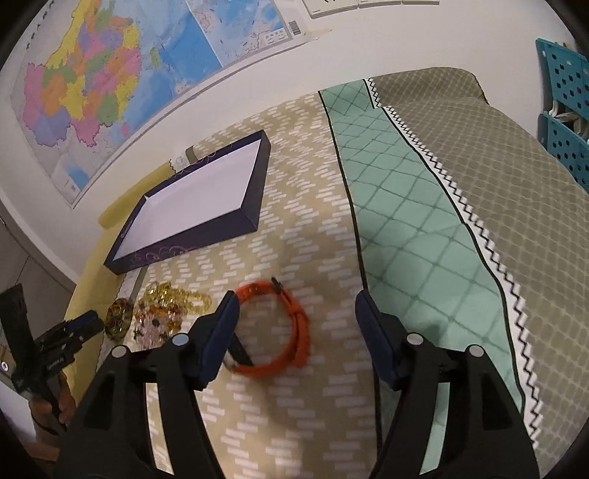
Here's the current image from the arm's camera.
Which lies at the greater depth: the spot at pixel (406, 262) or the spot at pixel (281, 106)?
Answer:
The spot at pixel (281, 106)
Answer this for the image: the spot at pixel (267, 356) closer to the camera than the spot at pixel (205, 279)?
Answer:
Yep
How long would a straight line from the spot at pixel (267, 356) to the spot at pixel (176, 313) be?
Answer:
4.1 inches
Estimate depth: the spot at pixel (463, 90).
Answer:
10.2 inches
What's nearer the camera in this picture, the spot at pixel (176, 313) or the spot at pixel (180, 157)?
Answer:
The spot at pixel (176, 313)
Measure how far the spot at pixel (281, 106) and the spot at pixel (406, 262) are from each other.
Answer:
13.6 inches
